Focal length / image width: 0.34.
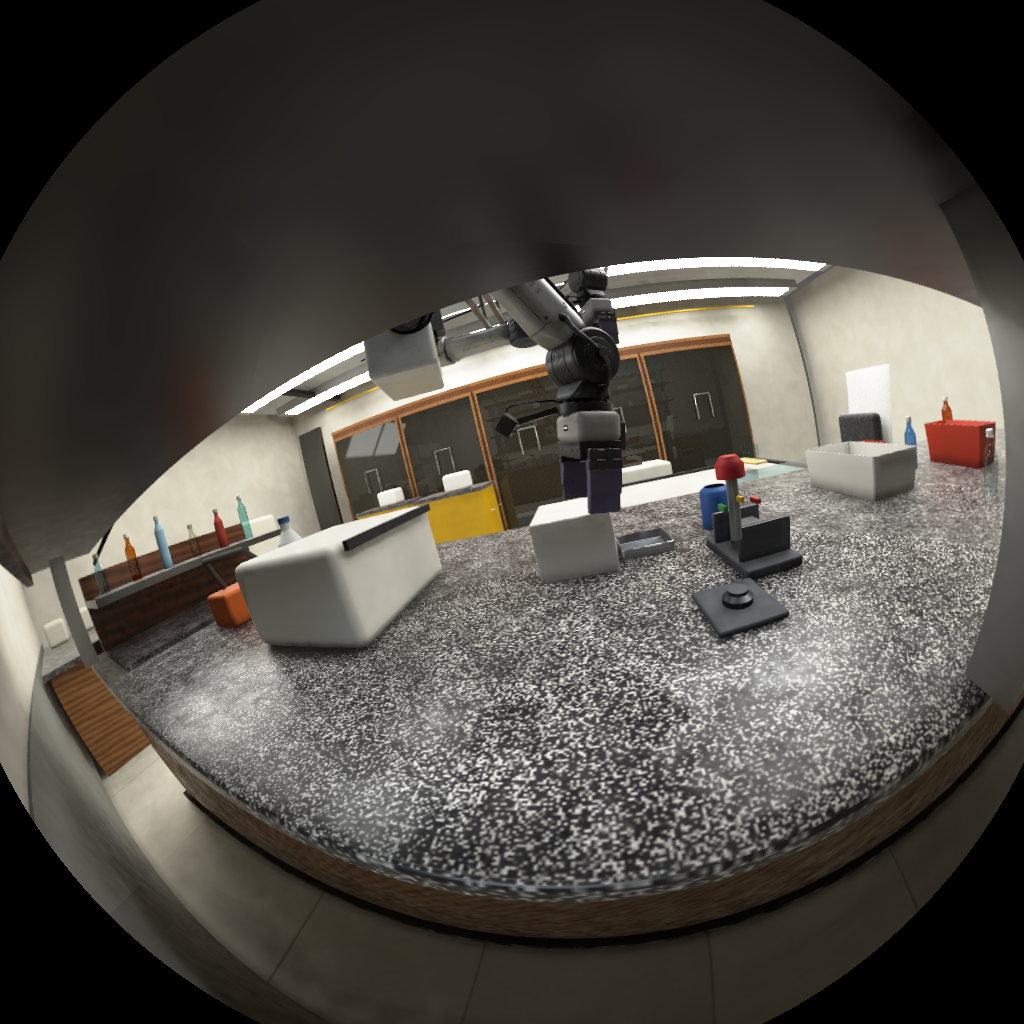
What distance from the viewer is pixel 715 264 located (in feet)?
9.879

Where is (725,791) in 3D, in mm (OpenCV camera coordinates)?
(177, 232, 178)

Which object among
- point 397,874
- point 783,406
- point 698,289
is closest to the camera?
point 397,874

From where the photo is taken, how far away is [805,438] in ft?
15.035

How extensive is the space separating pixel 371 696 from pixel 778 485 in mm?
1405

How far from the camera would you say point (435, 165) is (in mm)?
106

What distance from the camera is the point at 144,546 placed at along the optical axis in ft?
8.866

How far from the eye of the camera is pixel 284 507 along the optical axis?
569.8 cm

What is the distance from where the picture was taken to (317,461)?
17.685 ft

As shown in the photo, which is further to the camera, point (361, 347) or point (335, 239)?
point (361, 347)

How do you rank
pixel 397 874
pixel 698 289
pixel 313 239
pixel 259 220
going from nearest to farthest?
1. pixel 259 220
2. pixel 313 239
3. pixel 397 874
4. pixel 698 289

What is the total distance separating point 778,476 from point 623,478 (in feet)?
7.922

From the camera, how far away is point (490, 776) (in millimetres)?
272

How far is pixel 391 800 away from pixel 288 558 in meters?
0.522

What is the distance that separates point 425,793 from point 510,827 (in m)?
0.099

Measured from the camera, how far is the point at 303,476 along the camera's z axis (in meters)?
6.364

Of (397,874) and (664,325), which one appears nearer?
(397,874)

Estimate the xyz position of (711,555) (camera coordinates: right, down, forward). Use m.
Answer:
(0.433, 0.094, 0.656)

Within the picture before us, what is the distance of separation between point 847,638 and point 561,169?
1.796 ft

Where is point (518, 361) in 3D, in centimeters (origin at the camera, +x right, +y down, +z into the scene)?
(10.6, -246.5, 526.3)

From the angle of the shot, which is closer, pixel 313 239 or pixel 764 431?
pixel 313 239

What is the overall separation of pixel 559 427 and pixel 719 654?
1.200 ft

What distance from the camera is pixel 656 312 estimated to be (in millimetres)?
4700
